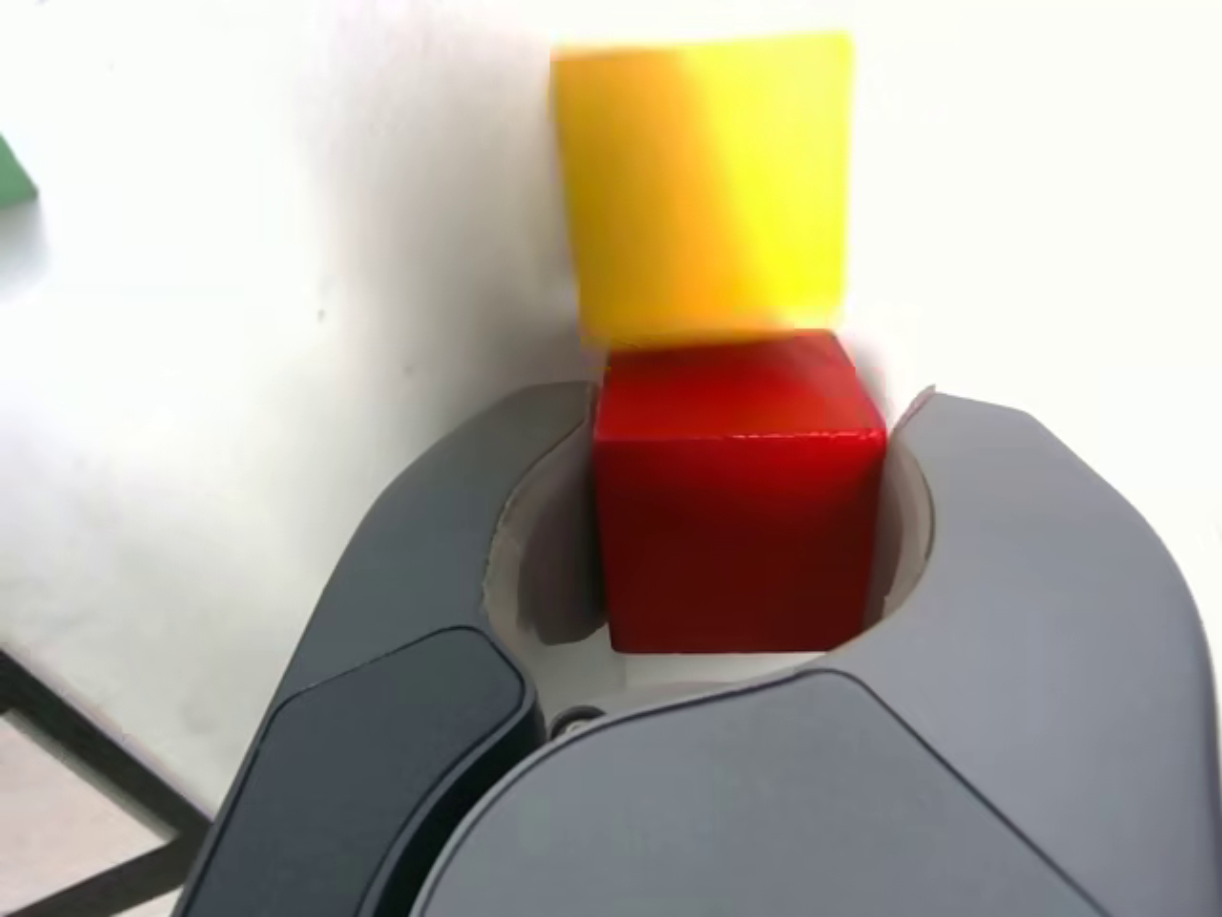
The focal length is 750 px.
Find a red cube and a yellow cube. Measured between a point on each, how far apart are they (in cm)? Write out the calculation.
Red cube: at (745, 533), depth ≈ 10.8 cm
Yellow cube: at (701, 151), depth ≈ 12.5 cm
Offset in the image plane ≈ 6.2 cm
Depth offset = 12.5 − 10.8 = 1.7 cm
Total distance = √(offset in the image plane² + depth offset²) = √(6.2² + 1.7²) = 6.4 cm
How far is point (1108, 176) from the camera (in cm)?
14.7
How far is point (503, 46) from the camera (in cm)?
13.1
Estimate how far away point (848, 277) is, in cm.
15.4
